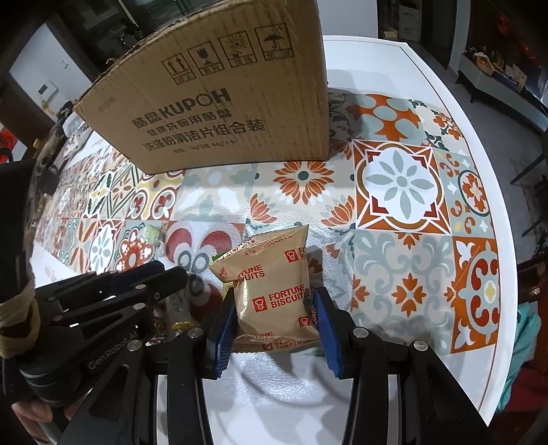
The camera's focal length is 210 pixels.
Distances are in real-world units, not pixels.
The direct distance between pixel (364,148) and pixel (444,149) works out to 3.8 in.
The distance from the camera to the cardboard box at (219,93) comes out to 4.6 in.
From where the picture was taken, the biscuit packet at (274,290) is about 4.3 in away.
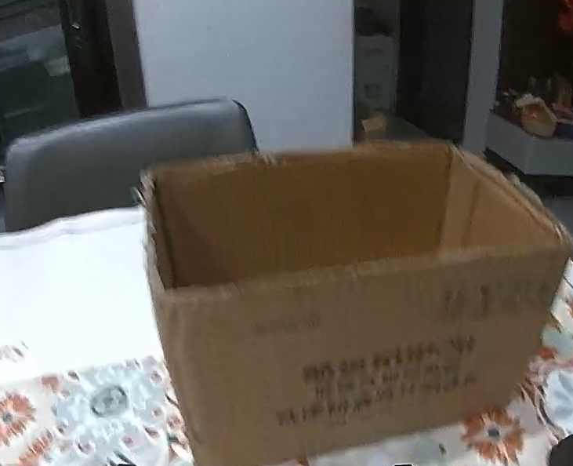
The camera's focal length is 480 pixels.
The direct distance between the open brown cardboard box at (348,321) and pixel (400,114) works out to 140.9 in.
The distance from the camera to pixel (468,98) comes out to 104.1 in.
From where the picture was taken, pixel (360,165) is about 13.7 in away.
